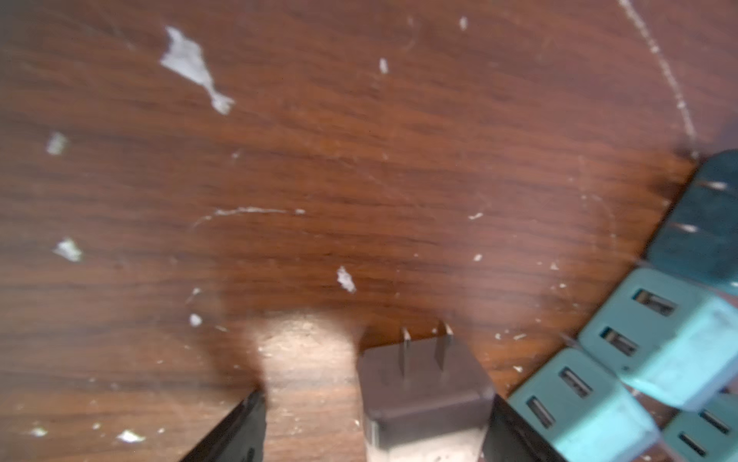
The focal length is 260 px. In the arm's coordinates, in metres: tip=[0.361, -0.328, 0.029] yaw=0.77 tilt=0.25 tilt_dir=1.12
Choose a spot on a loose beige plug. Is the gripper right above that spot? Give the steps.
Loose beige plug: pixel (423, 384)
Where the gripper would land: (369, 387)
Offset right in the picture ≈ 0.015 m
Offset up in the picture ≈ 0.014 m
Picture right, in the arm's axes = (cos(yaw), sin(yaw)) = (cos(0.77), sin(0.77)) = (0.718, 0.696)
Picture up, in the arm's axes = (-sin(yaw), cos(yaw)) = (-0.696, 0.718)
Move = offset right * picture right + offset up * picture up = 0.015 * (0.718, 0.696) + 0.014 * (-0.696, 0.718) = (0.001, 0.020) m
New position = tip + move = (0.361, -0.328) + (0.001, 0.020) = (0.362, -0.308) m
Length of the move = sqrt(0.001^2 + 0.020^2) = 0.02002 m
Lined up (within 0.02 m)? 0.02002 >= 0.02, so no
